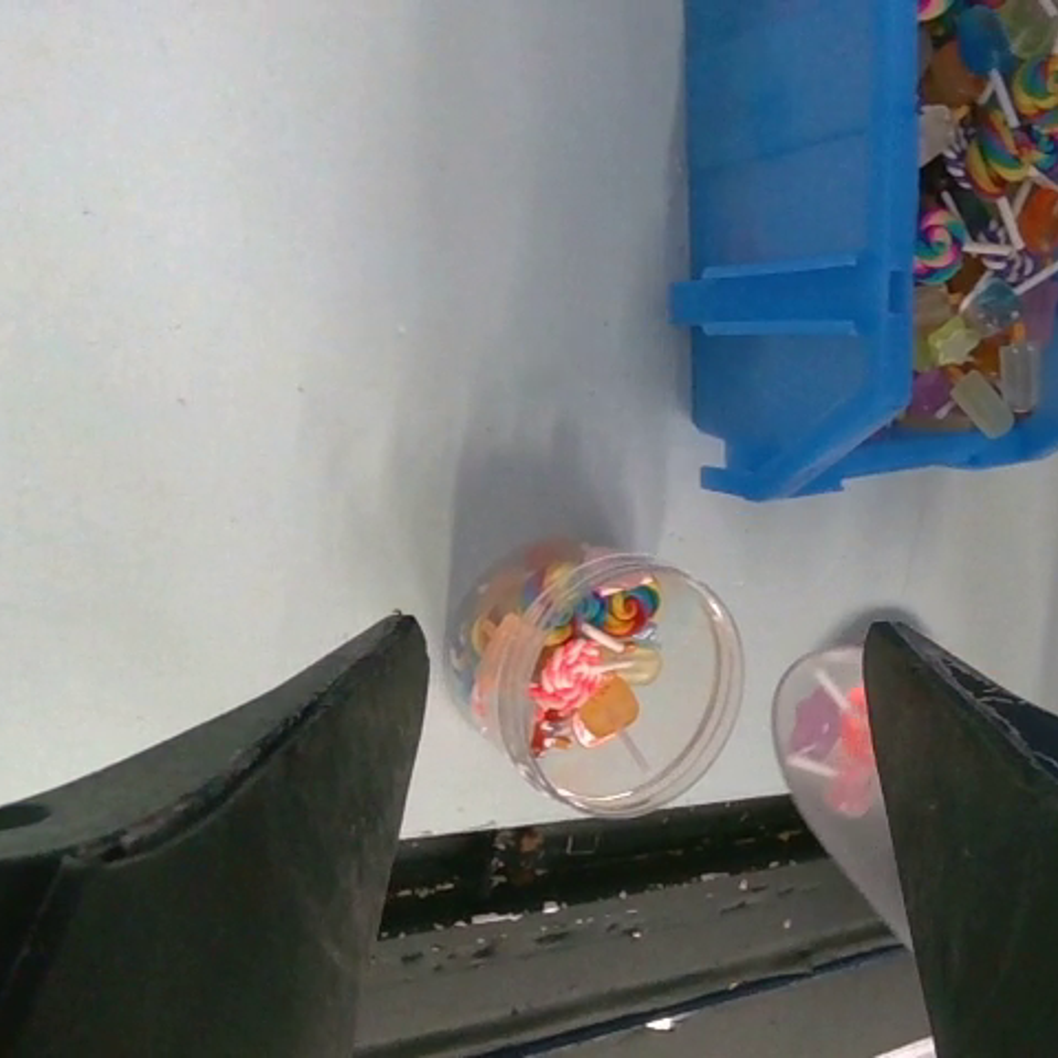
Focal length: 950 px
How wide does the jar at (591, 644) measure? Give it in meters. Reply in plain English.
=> The width of the jar at (591, 644) is 0.097 meters.
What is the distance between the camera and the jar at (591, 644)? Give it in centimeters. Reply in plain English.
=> In camera coordinates, the jar at (591, 644) has a depth of 31.4 centimeters.
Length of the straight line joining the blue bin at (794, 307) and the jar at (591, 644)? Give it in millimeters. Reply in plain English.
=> Straight-line distance, the blue bin at (794, 307) to the jar at (591, 644): 126 millimeters.
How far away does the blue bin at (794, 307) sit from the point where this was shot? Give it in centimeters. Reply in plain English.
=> The blue bin at (794, 307) lies at roughly 28.6 centimeters from the camera.
